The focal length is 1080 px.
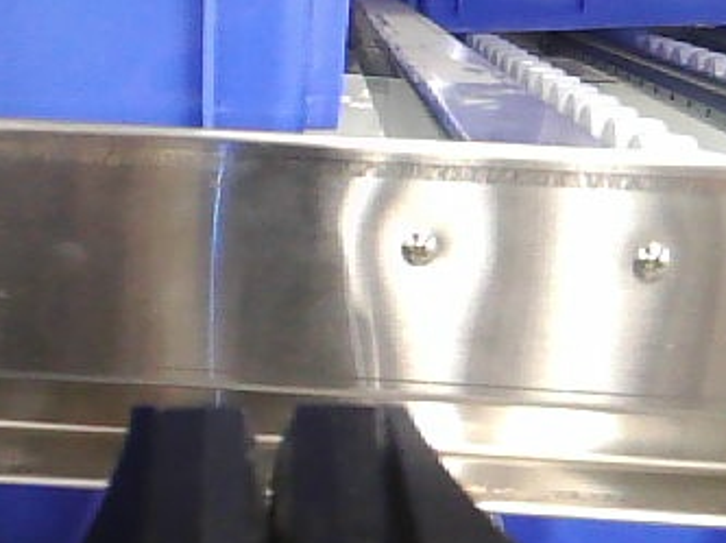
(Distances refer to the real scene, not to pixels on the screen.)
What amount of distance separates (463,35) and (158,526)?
2.786 ft

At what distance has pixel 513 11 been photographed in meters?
0.893

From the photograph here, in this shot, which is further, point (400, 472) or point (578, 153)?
point (578, 153)

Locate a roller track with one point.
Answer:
[613, 94]

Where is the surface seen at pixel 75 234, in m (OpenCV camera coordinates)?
(-0.072, -0.009, 0.265)

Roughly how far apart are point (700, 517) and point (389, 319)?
0.331 ft

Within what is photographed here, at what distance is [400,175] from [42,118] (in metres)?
0.096

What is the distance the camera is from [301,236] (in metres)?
0.269

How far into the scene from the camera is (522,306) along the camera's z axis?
28.0 centimetres

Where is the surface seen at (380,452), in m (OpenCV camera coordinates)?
(0.002, 0.017, 0.106)

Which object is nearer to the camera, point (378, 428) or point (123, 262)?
point (378, 428)

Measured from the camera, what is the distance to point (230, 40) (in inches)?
10.69

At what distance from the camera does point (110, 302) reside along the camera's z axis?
0.273 metres

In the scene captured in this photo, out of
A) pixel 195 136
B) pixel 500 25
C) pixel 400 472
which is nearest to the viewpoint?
pixel 400 472

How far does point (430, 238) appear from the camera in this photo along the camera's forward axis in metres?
0.271

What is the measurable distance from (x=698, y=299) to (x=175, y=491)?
0.691ft

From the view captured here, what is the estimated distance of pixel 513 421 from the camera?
0.965 feet

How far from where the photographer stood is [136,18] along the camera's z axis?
26.7cm
